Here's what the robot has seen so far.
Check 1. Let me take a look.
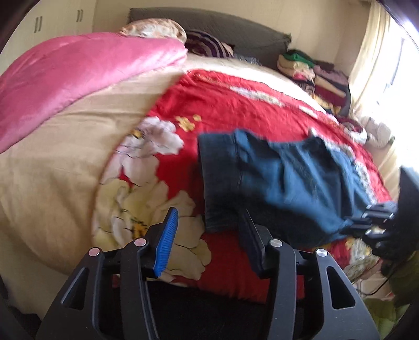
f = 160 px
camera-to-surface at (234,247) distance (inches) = 6.3
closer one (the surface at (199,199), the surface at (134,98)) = surface at (199,199)
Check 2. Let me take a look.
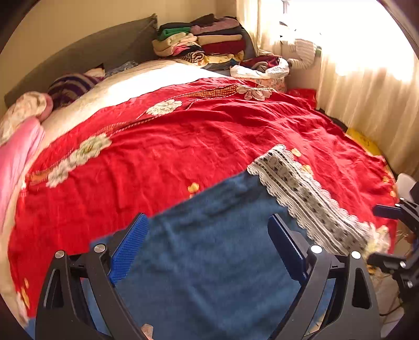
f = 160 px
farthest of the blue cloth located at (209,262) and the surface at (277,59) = surface at (277,59)
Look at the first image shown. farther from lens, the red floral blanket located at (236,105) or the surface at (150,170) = red floral blanket located at (236,105)
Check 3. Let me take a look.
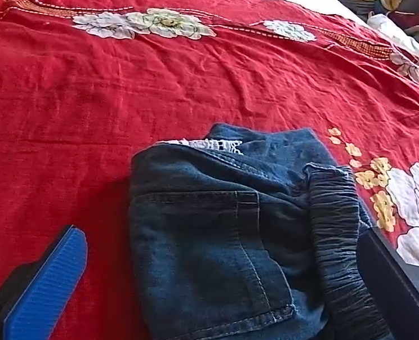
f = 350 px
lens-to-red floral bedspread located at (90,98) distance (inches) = 12.3
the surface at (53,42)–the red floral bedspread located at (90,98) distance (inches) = 4.7
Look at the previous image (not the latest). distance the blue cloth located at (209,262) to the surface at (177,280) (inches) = 1.5
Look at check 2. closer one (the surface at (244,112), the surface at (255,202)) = surface at (255,202)
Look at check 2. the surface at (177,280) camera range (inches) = 5.0
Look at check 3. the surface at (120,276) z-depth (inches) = 8.2
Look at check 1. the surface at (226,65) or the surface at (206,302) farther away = surface at (226,65)
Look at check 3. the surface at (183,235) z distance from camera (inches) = 8.2
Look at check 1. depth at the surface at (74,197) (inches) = 5.6
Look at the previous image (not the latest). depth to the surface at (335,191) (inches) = 7.6
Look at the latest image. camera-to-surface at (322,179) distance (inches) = 8.8
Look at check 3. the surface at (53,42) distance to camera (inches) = 14.2
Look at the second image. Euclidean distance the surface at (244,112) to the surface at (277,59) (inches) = 52.5
